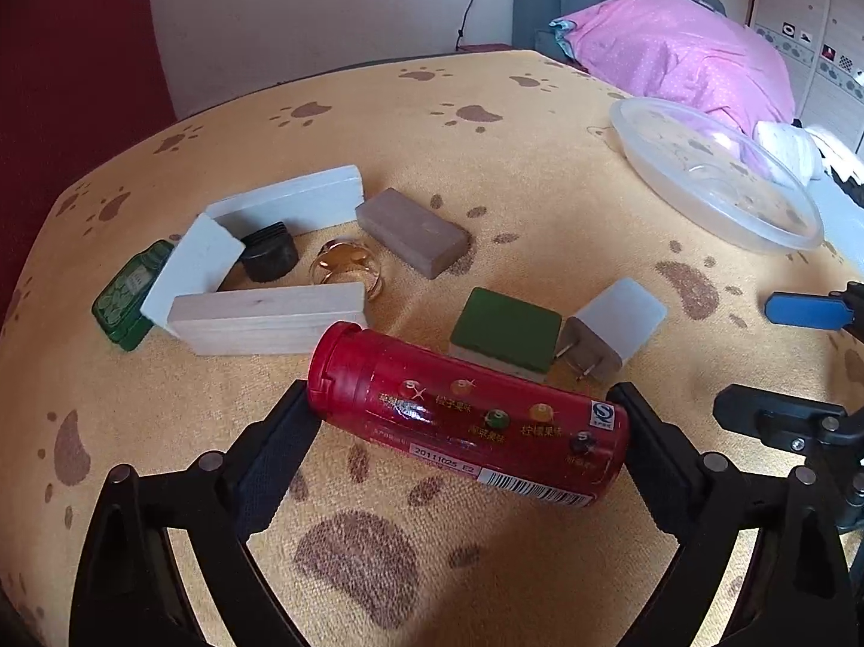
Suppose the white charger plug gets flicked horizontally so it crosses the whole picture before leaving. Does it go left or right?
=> Left
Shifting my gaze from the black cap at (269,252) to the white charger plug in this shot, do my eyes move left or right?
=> Right
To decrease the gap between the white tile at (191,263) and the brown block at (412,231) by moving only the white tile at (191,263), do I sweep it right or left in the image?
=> Right
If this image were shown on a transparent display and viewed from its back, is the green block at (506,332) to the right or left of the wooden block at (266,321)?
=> Left
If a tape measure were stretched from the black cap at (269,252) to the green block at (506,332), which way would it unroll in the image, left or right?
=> Right
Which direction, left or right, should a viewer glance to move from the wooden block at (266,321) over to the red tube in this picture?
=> Right
